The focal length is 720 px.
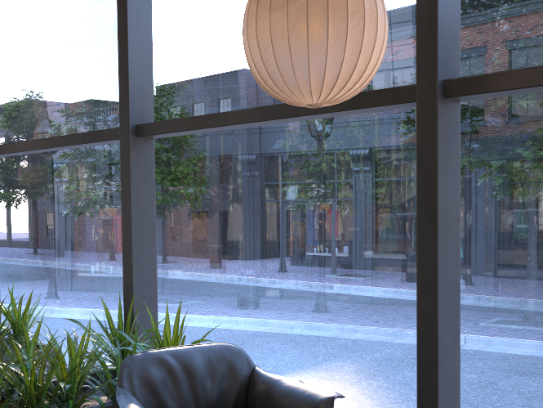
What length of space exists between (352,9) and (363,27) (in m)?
0.06

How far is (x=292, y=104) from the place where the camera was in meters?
2.42

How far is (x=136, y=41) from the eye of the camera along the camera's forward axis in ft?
14.8

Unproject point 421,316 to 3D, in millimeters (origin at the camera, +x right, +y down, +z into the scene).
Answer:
(643, 485, 3147)

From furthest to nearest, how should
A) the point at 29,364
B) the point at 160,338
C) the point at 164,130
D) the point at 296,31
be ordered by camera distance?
the point at 164,130 > the point at 160,338 > the point at 29,364 > the point at 296,31

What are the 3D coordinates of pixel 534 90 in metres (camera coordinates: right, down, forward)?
(1.03, -0.44, 2.97)

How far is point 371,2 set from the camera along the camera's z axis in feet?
7.39

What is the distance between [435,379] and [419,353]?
0.42 feet

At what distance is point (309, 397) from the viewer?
332cm

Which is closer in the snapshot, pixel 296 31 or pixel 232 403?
pixel 296 31

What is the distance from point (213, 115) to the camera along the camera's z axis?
13.2 feet

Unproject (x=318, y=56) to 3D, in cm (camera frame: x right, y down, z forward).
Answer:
(14, -44, 220)

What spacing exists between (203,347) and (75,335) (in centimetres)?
104

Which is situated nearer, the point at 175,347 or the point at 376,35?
the point at 376,35

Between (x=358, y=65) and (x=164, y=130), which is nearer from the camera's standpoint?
(x=358, y=65)

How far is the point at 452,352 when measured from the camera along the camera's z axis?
3195 millimetres

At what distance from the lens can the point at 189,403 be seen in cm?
350

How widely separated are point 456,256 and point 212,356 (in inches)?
50.9

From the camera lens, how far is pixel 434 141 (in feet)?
10.2

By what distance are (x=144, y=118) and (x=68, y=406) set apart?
1.97m

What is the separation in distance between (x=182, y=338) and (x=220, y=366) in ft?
1.67

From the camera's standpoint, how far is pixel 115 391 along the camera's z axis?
332cm

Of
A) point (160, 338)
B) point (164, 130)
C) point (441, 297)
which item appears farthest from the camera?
point (164, 130)
